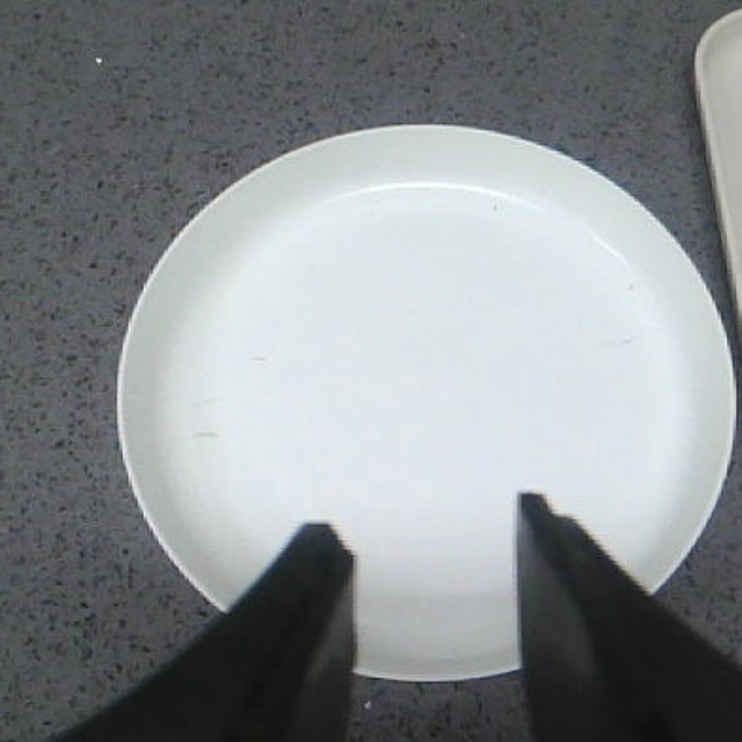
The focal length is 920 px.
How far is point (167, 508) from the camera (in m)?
0.267
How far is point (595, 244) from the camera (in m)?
0.316
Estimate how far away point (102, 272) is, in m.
0.320
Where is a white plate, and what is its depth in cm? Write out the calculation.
Pixel: (416, 325)
Endpoints: (164, 544), (681, 251)
Span in pixels = √((681 − 164)² + (544 − 251)²) = 594 px
Real span ≈ 18.2 cm
Depth = focal length × real span / span in pixels = 920 × 18.2 / 594 = 28.2 cm
